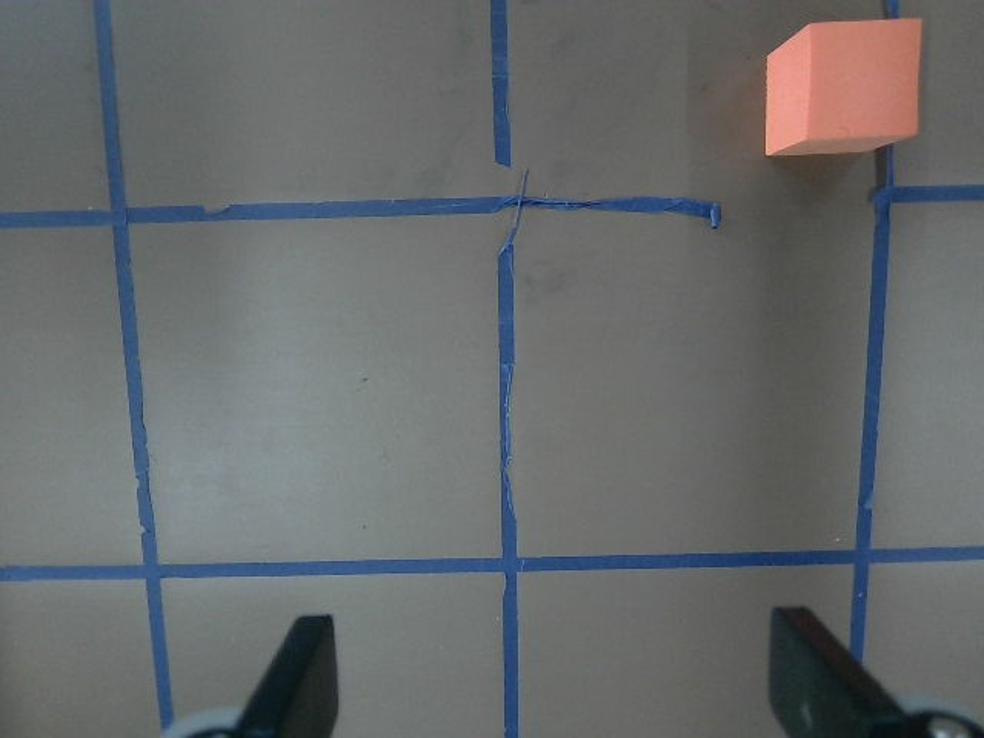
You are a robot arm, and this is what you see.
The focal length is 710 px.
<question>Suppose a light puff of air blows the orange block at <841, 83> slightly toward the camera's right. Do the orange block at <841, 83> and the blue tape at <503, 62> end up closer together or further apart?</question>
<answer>further apart</answer>
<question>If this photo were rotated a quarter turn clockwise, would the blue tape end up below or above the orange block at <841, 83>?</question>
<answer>above</answer>
